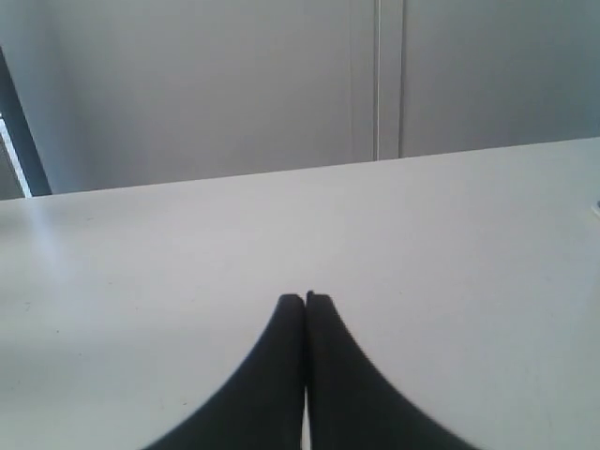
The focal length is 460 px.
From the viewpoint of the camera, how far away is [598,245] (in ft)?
1.606

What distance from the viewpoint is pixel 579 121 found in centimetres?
112.4

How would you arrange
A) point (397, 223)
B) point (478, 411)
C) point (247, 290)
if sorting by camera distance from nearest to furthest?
point (478, 411) → point (247, 290) → point (397, 223)

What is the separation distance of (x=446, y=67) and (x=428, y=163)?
0.418 metres

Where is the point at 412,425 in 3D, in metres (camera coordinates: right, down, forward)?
(0.016, 0.031, 0.065)

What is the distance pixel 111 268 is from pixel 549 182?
1.905ft

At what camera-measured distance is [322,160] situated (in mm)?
1142

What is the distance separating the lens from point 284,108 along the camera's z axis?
1.071 m

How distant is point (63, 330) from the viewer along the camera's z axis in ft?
1.399

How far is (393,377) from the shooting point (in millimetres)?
345

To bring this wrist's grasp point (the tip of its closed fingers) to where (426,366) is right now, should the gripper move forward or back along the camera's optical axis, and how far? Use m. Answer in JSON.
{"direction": "forward", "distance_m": 0.234}

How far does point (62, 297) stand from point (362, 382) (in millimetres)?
477

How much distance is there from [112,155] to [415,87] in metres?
0.718

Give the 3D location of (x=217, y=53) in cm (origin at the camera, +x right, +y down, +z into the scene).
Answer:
(-17.4, -32.5, 100.1)

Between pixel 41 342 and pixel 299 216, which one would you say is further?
pixel 299 216

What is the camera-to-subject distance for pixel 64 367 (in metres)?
0.382

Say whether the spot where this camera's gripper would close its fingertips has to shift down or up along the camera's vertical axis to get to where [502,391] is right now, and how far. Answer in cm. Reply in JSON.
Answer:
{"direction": "down", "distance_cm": 10.0}

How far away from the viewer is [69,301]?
468mm

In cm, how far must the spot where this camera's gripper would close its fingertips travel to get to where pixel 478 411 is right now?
25.2

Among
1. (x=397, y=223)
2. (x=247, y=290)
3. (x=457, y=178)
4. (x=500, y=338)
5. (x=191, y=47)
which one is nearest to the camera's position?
(x=500, y=338)

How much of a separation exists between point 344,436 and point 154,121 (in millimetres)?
1064

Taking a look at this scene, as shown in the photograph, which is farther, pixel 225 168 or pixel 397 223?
pixel 225 168

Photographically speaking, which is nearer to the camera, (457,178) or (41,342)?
(41,342)

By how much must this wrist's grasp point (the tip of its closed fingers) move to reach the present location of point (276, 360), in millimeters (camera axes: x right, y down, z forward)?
(-6, -4, -36)

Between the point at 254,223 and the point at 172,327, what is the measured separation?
0.679ft

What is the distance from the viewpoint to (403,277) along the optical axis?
0.460 metres

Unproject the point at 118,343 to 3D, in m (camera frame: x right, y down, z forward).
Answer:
(-0.156, 0.121, 0.405)
